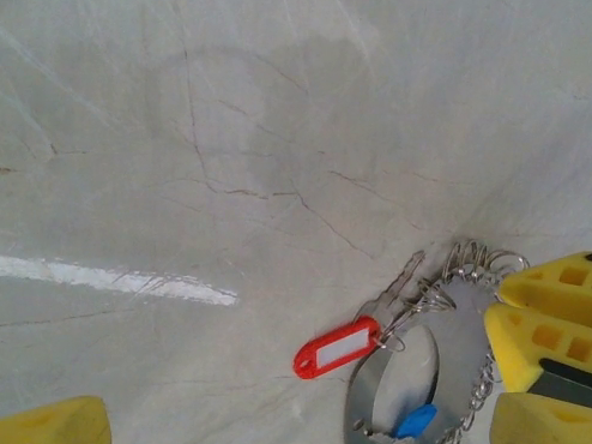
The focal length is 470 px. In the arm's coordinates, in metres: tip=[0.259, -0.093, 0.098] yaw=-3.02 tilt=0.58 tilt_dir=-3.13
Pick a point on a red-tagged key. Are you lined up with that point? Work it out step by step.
Red-tagged key: pixel (351, 341)
Spot straight below the gripper: (158, 243)
Offset right in the picture ≈ 0.085 m
Offset up in the picture ≈ -0.081 m
Picture right, in the arm's axes = (cos(yaw), sin(yaw)) = (cos(-3.02), sin(-3.02)) = (-0.993, -0.121)
Picture up, in the arm's axes = (-sin(yaw), cos(yaw)) = (0.121, -0.993)
Move = offset right × picture right + offset up × picture up = 0.085 × (-0.993, -0.121) + (-0.081) × (0.121, -0.993) = (-0.094, 0.070) m
New position = tip + move = (0.259, -0.093) + (-0.094, 0.070) = (0.165, -0.023) m
Distance to move = √((-0.094)² + 0.070²) = 0.117 m
Lined up (within 0.02 m)? 0.117 ≥ 0.02, so no
